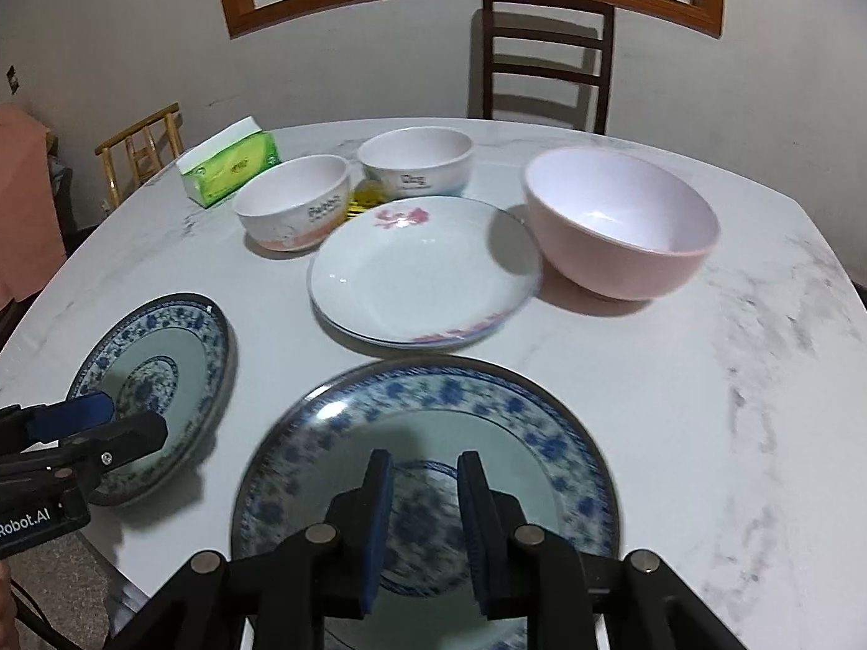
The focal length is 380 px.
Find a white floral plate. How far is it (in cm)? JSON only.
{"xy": [423, 271], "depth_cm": 29.7}
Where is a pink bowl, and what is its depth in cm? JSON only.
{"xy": [619, 219], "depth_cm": 28.9}
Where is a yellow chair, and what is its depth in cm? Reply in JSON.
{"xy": [140, 144], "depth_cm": 104.3}
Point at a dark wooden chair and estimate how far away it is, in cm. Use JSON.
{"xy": [545, 72], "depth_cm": 74.8}
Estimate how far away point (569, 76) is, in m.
0.737
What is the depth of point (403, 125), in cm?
53.7
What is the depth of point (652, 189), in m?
0.260
